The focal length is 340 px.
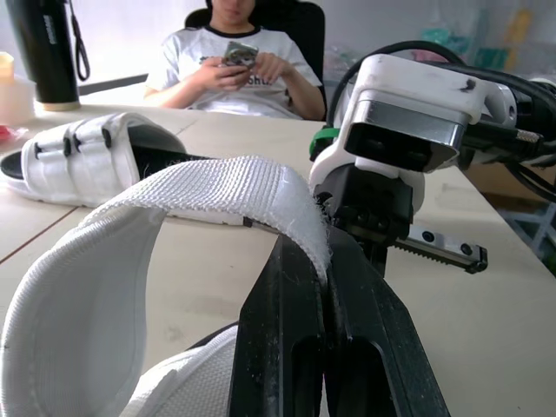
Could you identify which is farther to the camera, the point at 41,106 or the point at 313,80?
the point at 313,80

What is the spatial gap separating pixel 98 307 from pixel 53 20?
0.613 meters

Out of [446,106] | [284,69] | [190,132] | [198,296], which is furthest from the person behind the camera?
[284,69]

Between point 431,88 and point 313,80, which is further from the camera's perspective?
point 313,80

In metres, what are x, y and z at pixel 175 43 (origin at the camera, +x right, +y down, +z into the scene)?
(-0.311, -0.500, 1.027)

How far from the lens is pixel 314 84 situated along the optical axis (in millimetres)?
1087

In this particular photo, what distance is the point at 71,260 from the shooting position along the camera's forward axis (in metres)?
0.074

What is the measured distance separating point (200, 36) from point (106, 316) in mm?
1113

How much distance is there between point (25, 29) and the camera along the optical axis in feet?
1.658

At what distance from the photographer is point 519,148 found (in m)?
0.133

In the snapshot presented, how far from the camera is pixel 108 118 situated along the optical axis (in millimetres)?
277

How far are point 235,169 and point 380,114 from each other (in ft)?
0.238

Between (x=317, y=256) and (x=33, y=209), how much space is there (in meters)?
0.315

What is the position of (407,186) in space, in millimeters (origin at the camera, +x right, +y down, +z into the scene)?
(63, -11, 167)

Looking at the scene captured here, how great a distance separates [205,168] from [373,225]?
10.0 centimetres

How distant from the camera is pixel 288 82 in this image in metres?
0.991

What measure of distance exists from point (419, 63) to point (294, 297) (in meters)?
0.104

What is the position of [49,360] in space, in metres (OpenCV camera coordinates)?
(-0.053, 0.035, 0.078)

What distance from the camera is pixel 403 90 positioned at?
4.80 inches

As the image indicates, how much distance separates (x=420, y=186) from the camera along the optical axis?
0.585ft

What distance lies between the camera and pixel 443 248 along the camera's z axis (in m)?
0.163

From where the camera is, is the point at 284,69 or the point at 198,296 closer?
the point at 198,296

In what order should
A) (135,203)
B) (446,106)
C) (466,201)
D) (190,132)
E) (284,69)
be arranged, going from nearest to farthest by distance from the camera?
(135,203), (446,106), (466,201), (190,132), (284,69)
